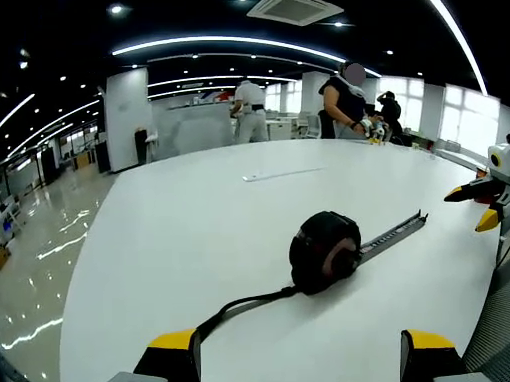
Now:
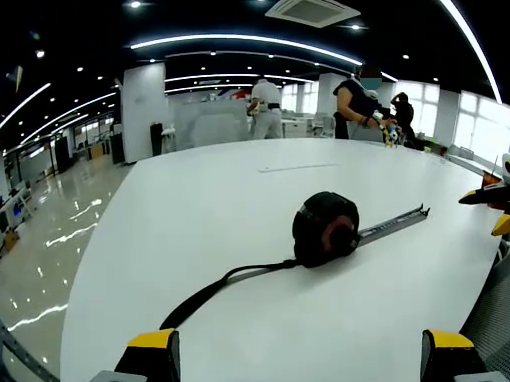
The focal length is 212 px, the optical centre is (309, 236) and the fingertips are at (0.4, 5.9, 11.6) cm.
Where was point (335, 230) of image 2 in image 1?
[337, 254]
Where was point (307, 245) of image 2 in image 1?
[307, 273]
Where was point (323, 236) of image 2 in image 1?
[325, 263]
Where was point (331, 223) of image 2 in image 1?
[333, 249]
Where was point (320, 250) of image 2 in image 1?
[321, 277]
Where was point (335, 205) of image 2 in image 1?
[336, 229]
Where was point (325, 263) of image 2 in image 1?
[326, 288]
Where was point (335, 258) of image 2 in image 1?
[336, 281]
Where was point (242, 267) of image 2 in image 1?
[238, 300]
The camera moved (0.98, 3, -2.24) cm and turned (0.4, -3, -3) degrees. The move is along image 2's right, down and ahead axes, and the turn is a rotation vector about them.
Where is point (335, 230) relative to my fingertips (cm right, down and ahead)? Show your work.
In image 1: (337, 254)
Lens distortion: small
Without the rotation = (337, 254) rotated by (-0.4, 3, 3) degrees = (347, 257)
Shift in y = 257 - 230 = 27 px
Pixels from centre = 257 - 236 = 21 px
Depth = (focal length * move down - pixels from centre * move ahead) / shift = (212 * 3 - 21 * (-2.24)) / 27 = (636 - (-47.04)) / 27 = 683.04 / 27 = 25.3 cm
Right of the camera = (x - centre x) * depth / focal length = (335 - 309) * 25.3 / 212 = 3.1 cm
Down from the camera = (y - centre y) * depth / focal length = (230 - 236) * 25.3 / 212 = -0.7 cm
From the fingertips = (right, down, depth) - fingertips = (3.1, -0.7, 25.3) - (0.4, 5.9, 11.6) = (2.7, -6.6, 13.7) cm
Between the fingers? no
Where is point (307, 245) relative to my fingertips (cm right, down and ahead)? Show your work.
In image 1: (307, 273)
Lens distortion: small
Without the rotation = (307, 273) rotated by (-0.4, 3, 3) degrees = (316, 275)
Shift in y = 275 - 245 = 30 px
Pixels from centre = 275 - 236 = 39 px
Depth = (focal length * move down - pixels from centre * move ahead) / shift = (212 * 3 - 39 * (-2.24)) / 30 = (636 - (-87.36)) / 30 = 723.36 / 30 = 24.1 cm
Right of the camera = (x - centre x) * depth / focal length = (307 - 309) * 24.1 / 212 = -0.2 cm
Down from the camera = (y - centre y) * depth / focal length = (245 - 236) * 24.1 / 212 = 1.0 cm
From the fingertips = (right, down, depth) - fingertips = (-0.2, 1.0, 24.1) - (0.4, 5.9, 11.6) = (-0.6, -4.9, 12.5) cm
Between the fingers? no
